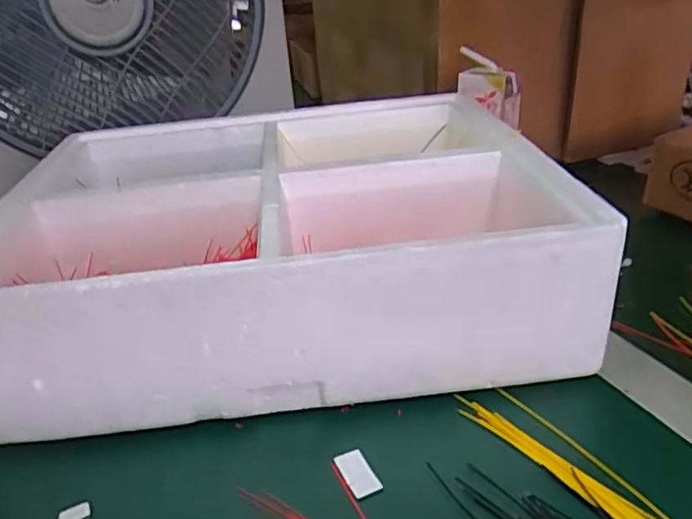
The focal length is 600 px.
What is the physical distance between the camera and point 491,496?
1.017 ft

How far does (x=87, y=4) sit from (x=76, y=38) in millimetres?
33

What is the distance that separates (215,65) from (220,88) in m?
0.050

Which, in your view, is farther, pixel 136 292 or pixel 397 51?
pixel 397 51

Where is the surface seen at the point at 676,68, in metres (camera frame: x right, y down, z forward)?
(0.401, -0.232, 0.743)

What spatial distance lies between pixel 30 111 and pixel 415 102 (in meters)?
0.377

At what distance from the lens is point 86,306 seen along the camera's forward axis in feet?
1.019

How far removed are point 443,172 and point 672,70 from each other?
0.455 metres

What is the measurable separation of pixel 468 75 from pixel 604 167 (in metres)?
0.238

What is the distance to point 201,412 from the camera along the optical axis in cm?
35.4

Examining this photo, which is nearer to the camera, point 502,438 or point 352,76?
point 502,438

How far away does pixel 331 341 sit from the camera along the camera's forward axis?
334mm

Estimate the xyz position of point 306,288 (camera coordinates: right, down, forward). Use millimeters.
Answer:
(-21, 15, 314)

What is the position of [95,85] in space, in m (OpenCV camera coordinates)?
(-0.245, -0.170, 0.578)

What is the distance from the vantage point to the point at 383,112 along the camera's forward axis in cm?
60.4

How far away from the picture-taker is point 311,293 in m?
0.316

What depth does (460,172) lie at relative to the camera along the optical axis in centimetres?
46.1

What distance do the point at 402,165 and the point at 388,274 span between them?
16.2cm

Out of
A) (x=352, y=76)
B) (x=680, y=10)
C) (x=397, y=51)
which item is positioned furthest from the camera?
(x=352, y=76)

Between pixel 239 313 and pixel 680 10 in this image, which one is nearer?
pixel 239 313

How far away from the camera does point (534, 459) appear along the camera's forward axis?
0.325 metres

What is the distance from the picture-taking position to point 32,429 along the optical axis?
0.344 meters

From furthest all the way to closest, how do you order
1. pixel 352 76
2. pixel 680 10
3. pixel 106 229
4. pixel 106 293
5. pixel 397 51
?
pixel 352 76
pixel 397 51
pixel 680 10
pixel 106 229
pixel 106 293
